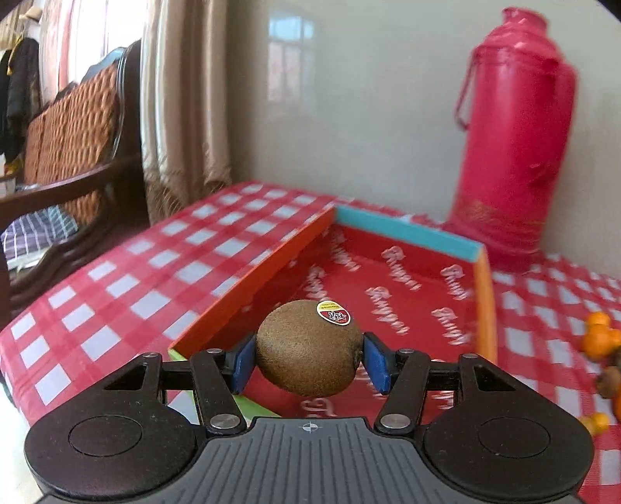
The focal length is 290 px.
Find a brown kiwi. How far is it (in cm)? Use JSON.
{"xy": [309, 356], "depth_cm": 11.8}
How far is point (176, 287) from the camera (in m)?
0.27
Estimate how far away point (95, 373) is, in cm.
17.0
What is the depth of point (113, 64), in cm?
48.5
